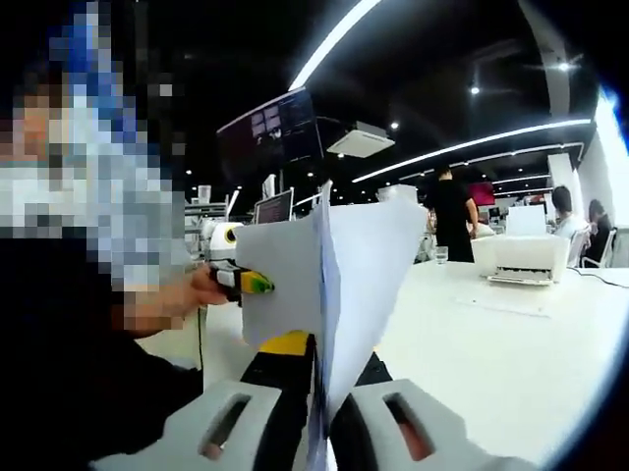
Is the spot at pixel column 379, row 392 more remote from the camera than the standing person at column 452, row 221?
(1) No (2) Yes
1
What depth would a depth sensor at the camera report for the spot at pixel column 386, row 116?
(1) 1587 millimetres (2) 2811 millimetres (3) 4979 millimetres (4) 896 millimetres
2
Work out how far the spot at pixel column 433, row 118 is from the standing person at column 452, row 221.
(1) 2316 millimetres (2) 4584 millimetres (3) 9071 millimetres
1
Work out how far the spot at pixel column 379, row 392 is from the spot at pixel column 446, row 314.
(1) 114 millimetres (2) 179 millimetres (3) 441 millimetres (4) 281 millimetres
3
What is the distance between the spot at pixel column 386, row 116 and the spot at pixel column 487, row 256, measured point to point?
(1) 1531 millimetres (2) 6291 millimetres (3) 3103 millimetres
3
